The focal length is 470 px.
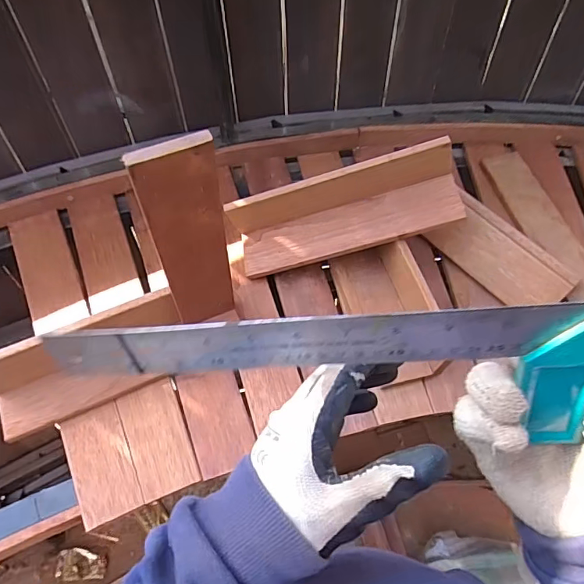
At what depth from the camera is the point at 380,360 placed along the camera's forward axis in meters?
0.255

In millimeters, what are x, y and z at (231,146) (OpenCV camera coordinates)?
(-89, -215, 698)

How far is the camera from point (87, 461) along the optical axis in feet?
1.592

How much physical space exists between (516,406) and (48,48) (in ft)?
2.094

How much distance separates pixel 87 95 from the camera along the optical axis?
2.051 feet

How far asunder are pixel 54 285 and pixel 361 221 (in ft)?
1.281

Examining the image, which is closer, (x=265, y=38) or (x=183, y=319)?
(x=183, y=319)

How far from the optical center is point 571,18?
69.1 centimetres

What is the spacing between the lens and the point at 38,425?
0.491 m

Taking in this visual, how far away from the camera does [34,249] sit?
24.41 inches

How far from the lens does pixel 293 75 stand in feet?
2.268

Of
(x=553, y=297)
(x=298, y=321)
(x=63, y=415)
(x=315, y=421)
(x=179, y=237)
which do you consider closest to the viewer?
(x=298, y=321)

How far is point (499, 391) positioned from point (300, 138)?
55.1 centimetres

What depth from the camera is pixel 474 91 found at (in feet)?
2.499

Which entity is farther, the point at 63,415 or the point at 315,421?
the point at 63,415

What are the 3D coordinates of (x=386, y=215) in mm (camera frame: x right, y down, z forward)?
(117, -95, 580)

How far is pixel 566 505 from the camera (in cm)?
28.4

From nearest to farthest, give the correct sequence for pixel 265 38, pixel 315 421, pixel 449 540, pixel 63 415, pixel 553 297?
pixel 315 421 < pixel 63 415 < pixel 553 297 < pixel 265 38 < pixel 449 540

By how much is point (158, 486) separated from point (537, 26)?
2.644 feet

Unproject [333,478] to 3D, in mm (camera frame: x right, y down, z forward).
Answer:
(23, 104, 264)

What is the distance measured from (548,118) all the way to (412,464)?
28.89 inches

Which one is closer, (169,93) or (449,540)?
(169,93)

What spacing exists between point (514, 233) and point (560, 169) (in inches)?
9.37
